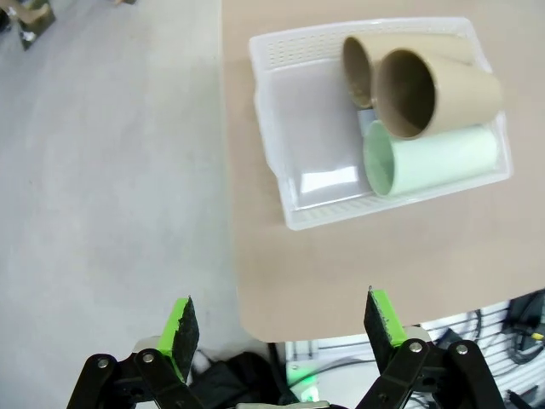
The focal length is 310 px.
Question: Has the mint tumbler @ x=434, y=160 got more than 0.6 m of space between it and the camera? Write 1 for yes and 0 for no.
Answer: 0

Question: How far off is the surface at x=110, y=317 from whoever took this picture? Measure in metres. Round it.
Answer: I'd estimate 1.3 m.

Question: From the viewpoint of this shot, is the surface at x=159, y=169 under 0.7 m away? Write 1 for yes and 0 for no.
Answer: 0

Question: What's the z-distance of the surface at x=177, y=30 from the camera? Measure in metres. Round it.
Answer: Maybe 1.2 m.

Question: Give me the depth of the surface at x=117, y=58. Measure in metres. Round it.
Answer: Looks like 1.2 m.

